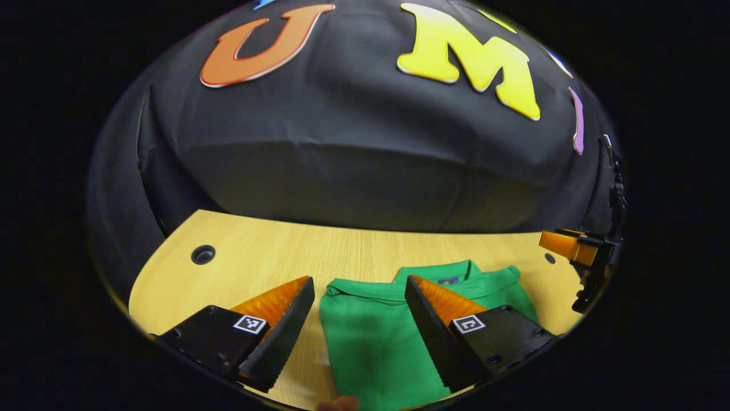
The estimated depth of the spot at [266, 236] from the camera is 31 centimeters.
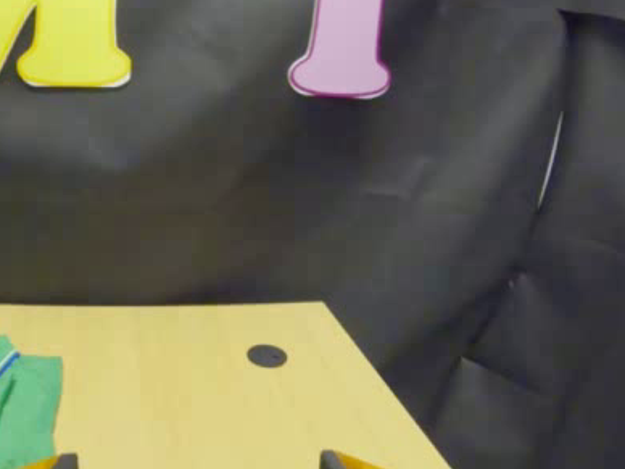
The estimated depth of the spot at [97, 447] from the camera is 44 centimeters.
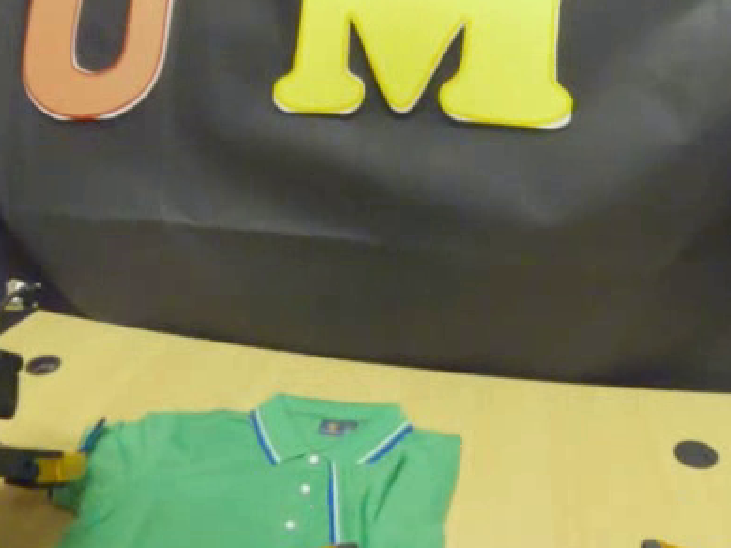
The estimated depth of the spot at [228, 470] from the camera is 58 centimeters.
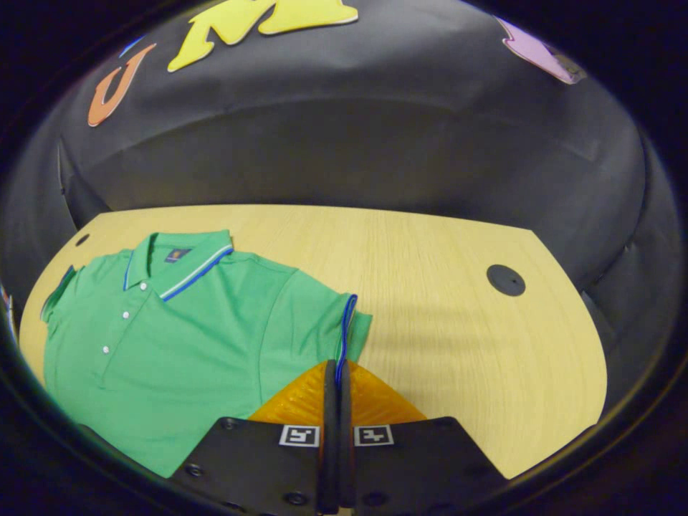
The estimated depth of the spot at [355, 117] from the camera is 25 centimeters.
